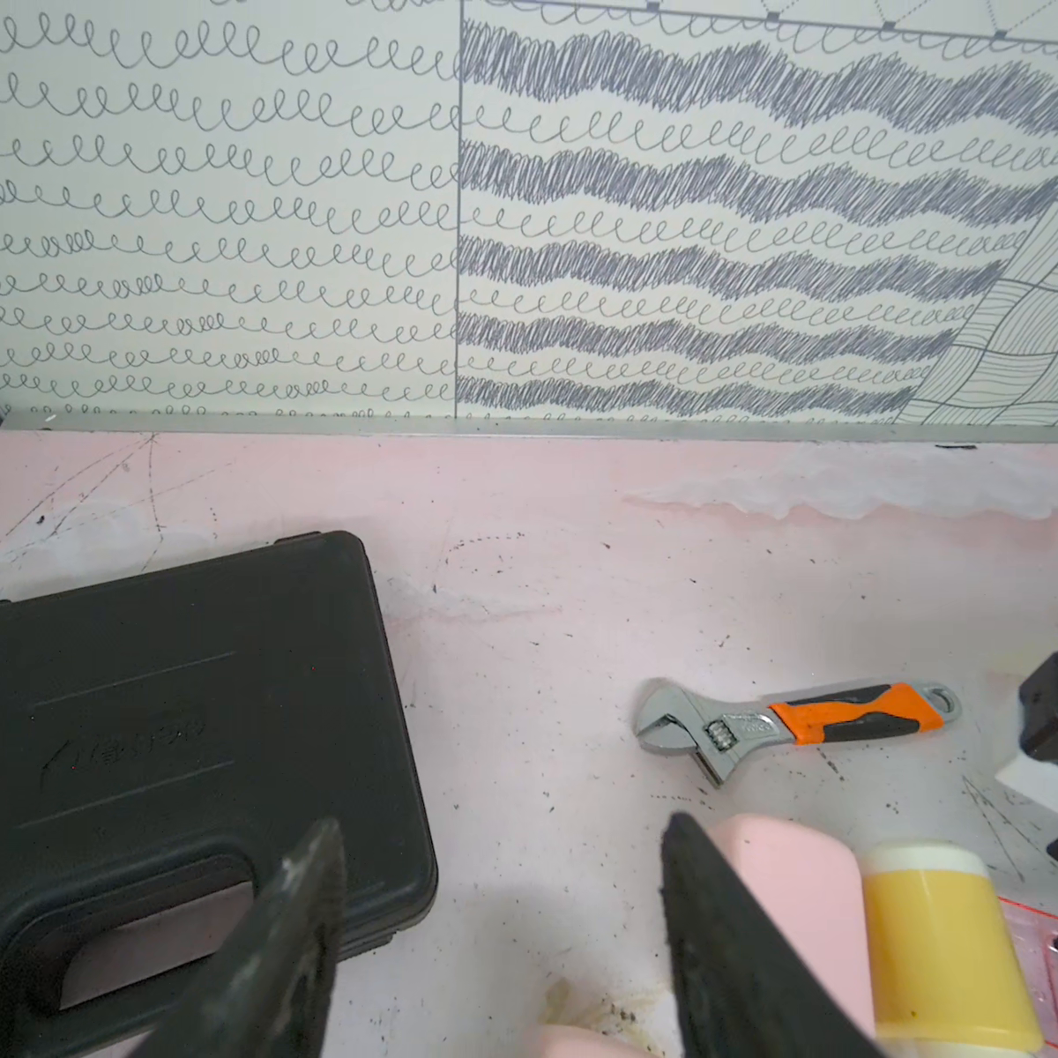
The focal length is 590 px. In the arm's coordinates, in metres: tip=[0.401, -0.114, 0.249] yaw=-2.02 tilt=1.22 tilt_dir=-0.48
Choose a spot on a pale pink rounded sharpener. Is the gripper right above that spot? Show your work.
Pale pink rounded sharpener: pixel (800, 872)
Spot straight below the gripper: (468, 1014)
Gap right in the picture ≈ 0.128 m
Gap up in the picture ≈ 0.035 m
Picture right, in the arm's axes = (cos(yaw), sin(yaw)) = (cos(-2.02), sin(-2.02)) = (-0.434, -0.901)
Picture up, in the arm's axes = (-sin(yaw), cos(yaw)) = (0.901, -0.434)
Move = gap right * picture right + gap up * picture up = 0.128 * (-0.434, -0.901) + 0.035 * (0.901, -0.434) = (-0.024, -0.131) m
Target = tip + move = (0.401, -0.114) + (-0.024, -0.131) = (0.377, -0.245) m
Length of the move = sqrt((-0.024)^2 + (-0.131)^2) = 0.133 m
Lined up (within 0.02 m)? 0.133 >= 0.02, so no
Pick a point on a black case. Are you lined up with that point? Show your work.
Black case: pixel (112, 740)
Spot straight below the gripper: (468, 1014)
Gap right in the picture ≈ -0.162 m
Gap up in the picture ≈ 0.083 m
Picture right, in the arm's axes = (cos(yaw), sin(yaw)) = (cos(-2.02), sin(-2.02)) = (-0.434, -0.901)
Picture up, in the arm's axes = (-sin(yaw), cos(yaw)) = (0.901, -0.434)
Move = gap right * picture right + gap up * picture up = -0.162 * (-0.434, -0.901) + 0.083 * (0.901, -0.434) = (0.145, 0.110) m
Target = tip + move = (0.401, -0.114) + (0.145, 0.110) = (0.546, -0.004) m
Length of the move = sqrt(0.145^2 + 0.110^2) = 0.182 m
Lined up (within 0.02 m)? 0.182 >= 0.02, so no
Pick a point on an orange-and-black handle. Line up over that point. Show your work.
Orange-and-black handle: pixel (882, 711)
Spot straight below the gripper: (468, 1014)
Gap right in the picture ≈ 0.239 m
Gap up in the picture ≈ 0.132 m
Picture right, in the arm's axes = (cos(yaw), sin(yaw)) = (cos(-2.02), sin(-2.02)) = (-0.434, -0.901)
Picture up, in the arm's axes = (-sin(yaw), cos(yaw)) = (0.901, -0.434)
Move = gap right * picture right + gap up * picture up = 0.239 * (-0.434, -0.901) + 0.132 * (0.901, -0.434) = (0.015, -0.273) m
Target = tip + move = (0.401, -0.114) + (0.015, -0.273) = (0.416, -0.387) m
Length of the move = sqrt(0.015^2 + (-0.273)^2) = 0.273 m
Lined up before moving (within 0.02 m)? 0.273 >= 0.02, so no
